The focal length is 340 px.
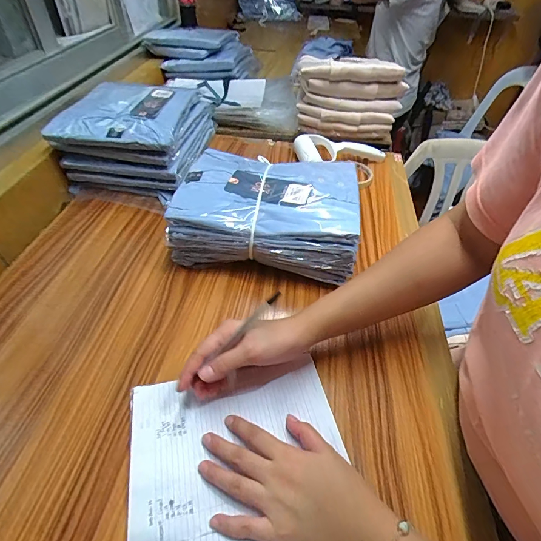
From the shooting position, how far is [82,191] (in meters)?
0.604

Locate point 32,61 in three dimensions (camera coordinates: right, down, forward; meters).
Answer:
(-0.426, -0.374, 0.607)

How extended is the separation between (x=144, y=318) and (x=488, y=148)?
42.1 centimetres

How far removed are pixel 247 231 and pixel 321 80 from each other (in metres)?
0.449

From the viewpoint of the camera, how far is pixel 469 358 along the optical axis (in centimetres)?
28.6

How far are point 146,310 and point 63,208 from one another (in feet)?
0.932

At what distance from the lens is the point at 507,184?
0.270m

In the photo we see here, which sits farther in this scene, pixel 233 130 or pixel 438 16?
pixel 438 16

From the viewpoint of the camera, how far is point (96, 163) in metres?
0.591

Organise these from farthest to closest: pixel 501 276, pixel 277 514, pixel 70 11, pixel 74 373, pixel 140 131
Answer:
pixel 70 11 > pixel 140 131 > pixel 74 373 > pixel 277 514 > pixel 501 276

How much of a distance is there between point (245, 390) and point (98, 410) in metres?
0.153

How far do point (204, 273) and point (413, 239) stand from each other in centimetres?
28.2

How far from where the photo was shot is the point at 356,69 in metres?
0.689

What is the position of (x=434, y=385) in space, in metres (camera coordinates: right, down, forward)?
(0.187, 0.131, 0.385)

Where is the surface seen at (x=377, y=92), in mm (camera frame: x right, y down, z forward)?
(225, -374, 711)

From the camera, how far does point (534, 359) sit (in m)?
0.188

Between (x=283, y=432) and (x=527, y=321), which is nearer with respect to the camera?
(x=527, y=321)

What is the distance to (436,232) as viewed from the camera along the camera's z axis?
359 millimetres

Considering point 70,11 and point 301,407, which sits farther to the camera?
point 70,11

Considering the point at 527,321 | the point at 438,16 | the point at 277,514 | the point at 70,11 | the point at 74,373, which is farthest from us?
the point at 438,16

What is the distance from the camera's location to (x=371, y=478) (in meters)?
0.319

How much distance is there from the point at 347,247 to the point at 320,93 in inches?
17.92

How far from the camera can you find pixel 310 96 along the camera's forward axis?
72.8 centimetres
